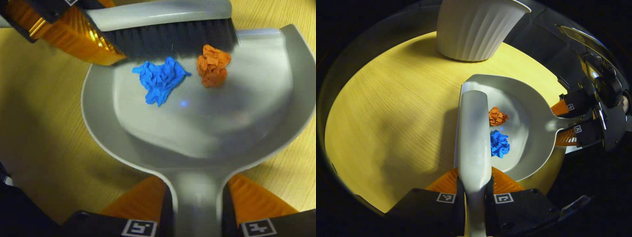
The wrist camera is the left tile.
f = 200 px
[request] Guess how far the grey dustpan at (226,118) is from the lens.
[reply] About 0.154 metres
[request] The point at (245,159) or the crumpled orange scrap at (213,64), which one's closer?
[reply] The point at (245,159)
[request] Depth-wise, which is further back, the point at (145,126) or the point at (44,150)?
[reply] The point at (44,150)
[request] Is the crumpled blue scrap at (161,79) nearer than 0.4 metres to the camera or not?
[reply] Yes
